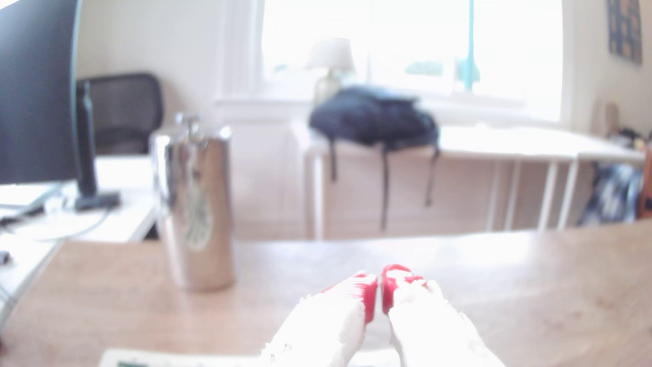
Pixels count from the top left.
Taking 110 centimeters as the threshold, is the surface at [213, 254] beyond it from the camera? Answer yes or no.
No

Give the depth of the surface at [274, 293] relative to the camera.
The camera is separated from the surface at [274, 293] by 47.3 centimeters.

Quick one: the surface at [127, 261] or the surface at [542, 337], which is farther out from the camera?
In this photo, of the surface at [542, 337] and the surface at [127, 261], the more distant one is the surface at [127, 261].

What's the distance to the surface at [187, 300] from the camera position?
Seen from the camera, the surface at [187, 300] lies at a depth of 43.9 centimeters.

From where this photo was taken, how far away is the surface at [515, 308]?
The distance from the camera to the surface at [515, 308] is 45.0 centimeters.

